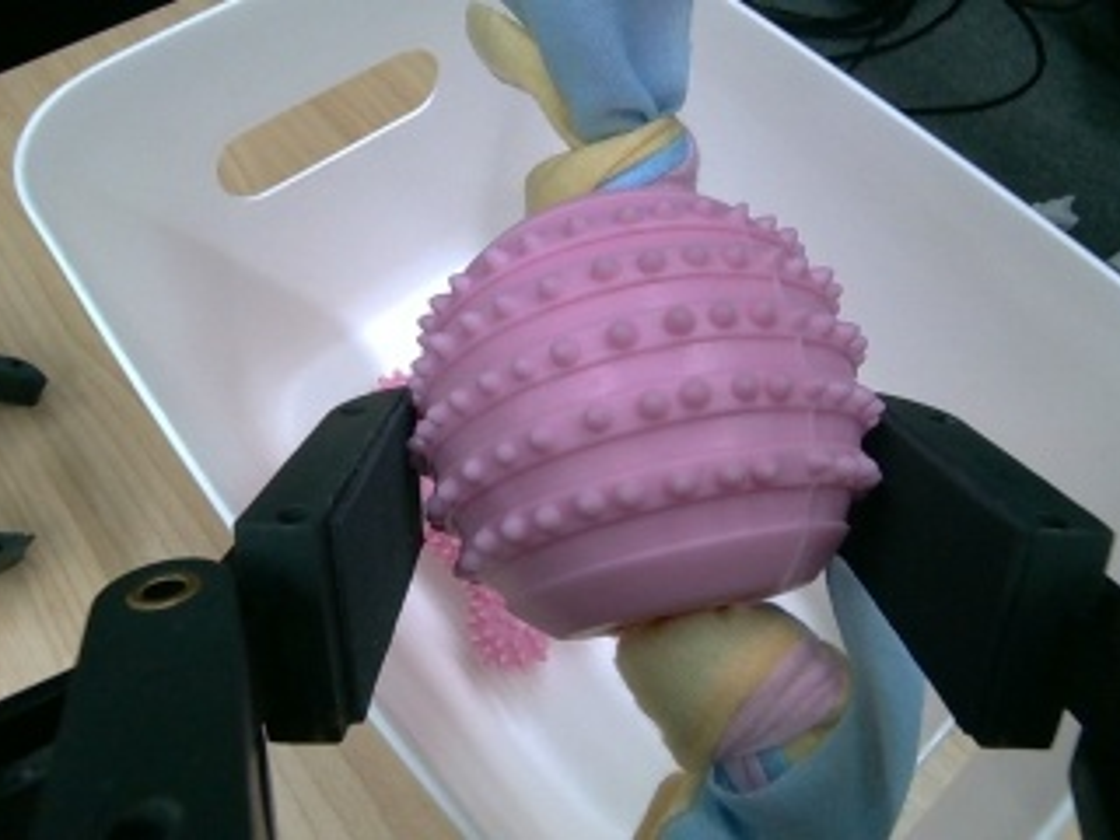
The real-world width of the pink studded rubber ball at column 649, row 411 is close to two inches.
